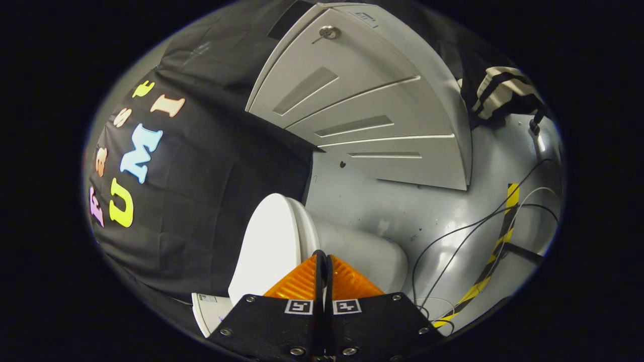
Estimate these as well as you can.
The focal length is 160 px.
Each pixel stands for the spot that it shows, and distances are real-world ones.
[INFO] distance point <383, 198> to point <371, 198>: 2.2 inches
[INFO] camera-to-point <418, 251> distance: 16.9 inches
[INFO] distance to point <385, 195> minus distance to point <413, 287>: 8.7 inches
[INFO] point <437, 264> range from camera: 13.8 inches
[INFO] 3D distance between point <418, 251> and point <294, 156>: 40.7 inches
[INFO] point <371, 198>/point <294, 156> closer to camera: point <371, 198>
